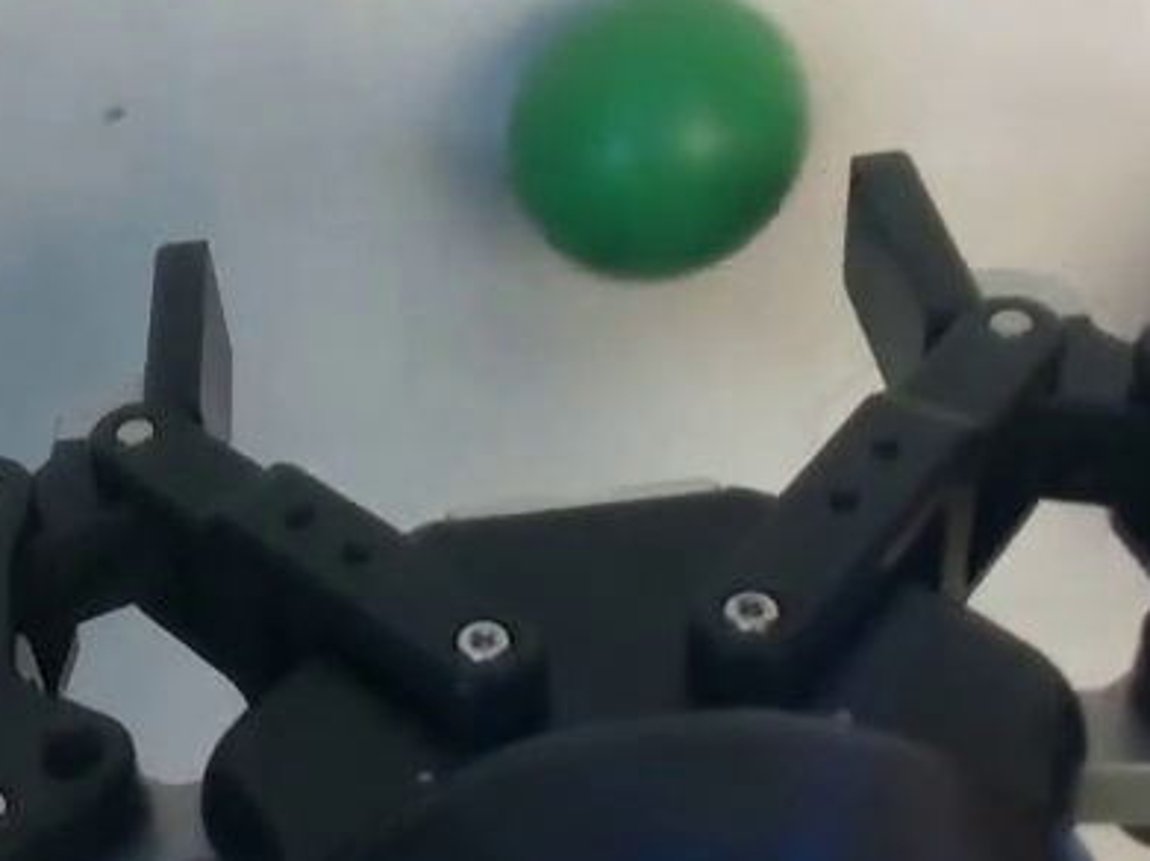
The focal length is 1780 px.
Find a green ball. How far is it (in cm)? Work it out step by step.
Position in the image: (657, 119)
Edges: (552, 240), (770, 22)
Span in the image = √((770 − 552)² + (240 − 22)²) = 308 px
True span ≈ 4.3 cm
Distance from the camera = focal length × true span / span in the image = 1780 × 4.3 / 308 = 24.9 cm
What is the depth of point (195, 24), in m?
0.282
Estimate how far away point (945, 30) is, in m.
0.280
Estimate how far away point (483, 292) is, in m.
0.315
